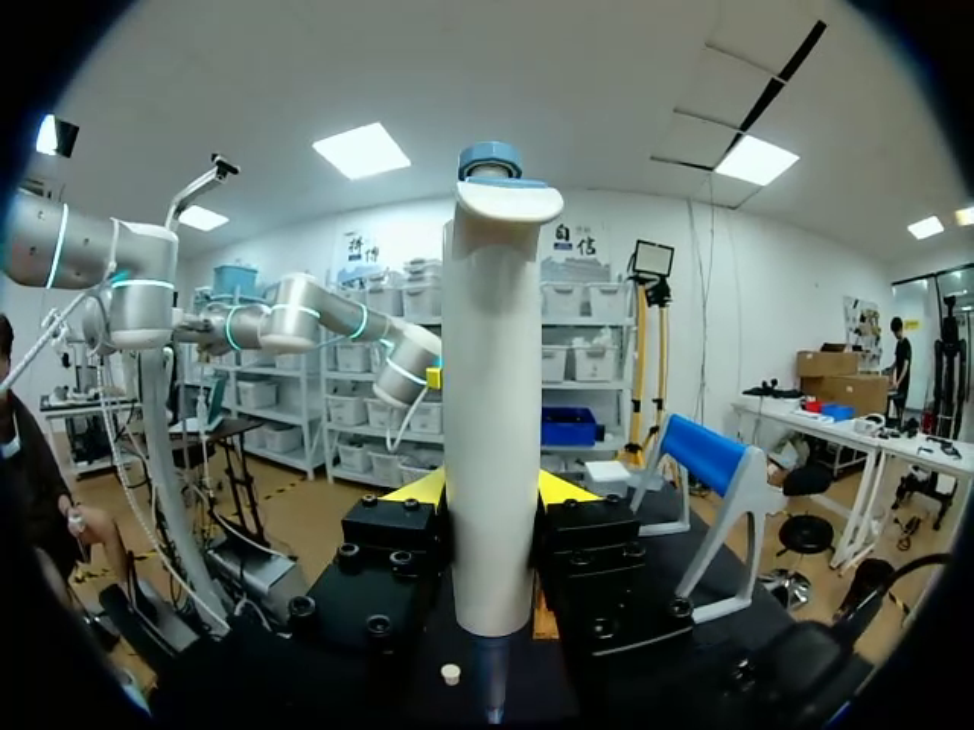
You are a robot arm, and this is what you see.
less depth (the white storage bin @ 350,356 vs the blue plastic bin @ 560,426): The blue plastic bin
